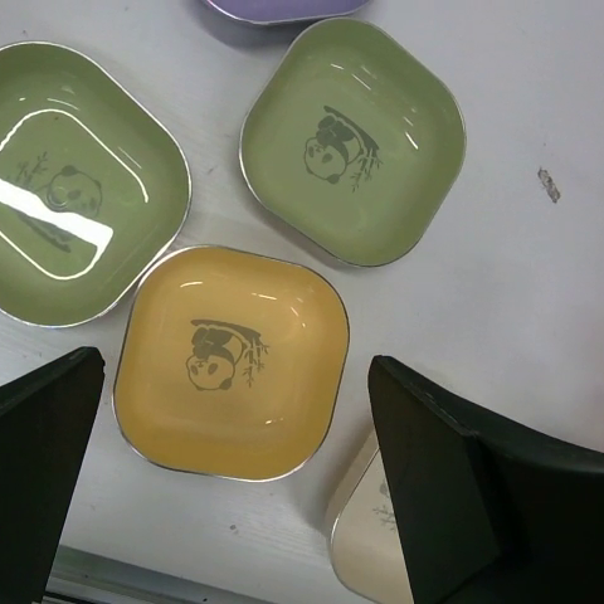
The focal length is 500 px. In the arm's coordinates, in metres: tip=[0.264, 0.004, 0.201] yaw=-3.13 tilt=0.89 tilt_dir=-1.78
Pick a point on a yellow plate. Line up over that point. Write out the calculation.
Yellow plate: at (234, 352)
Going straight down, the gripper lands at: (173, 324)
Gap right in the image ≈ 0.043 m
Gap up in the image ≈ -0.020 m
Image right, in the arm's axes = (cos(yaw), sin(yaw)) = (cos(-3.13), sin(-3.13)) = (-1.000, -0.012)
Image up, in the arm's axes = (-sin(yaw), cos(yaw)) = (0.012, -1.000)
Move = gap right * image right + gap up * image up = 0.043 * (-1.000, -0.012) + (-0.020) * (0.012, -1.000) = (-0.043, 0.019) m
Goal = tip + move = (0.264, 0.004) + (-0.043, 0.019) = (0.221, 0.023) m
Length of the move = sqrt((-0.043)^2 + 0.019^2) = 0.047 m
Lined up before the move (within 0.02 m)? 0.047 >= 0.02, so no
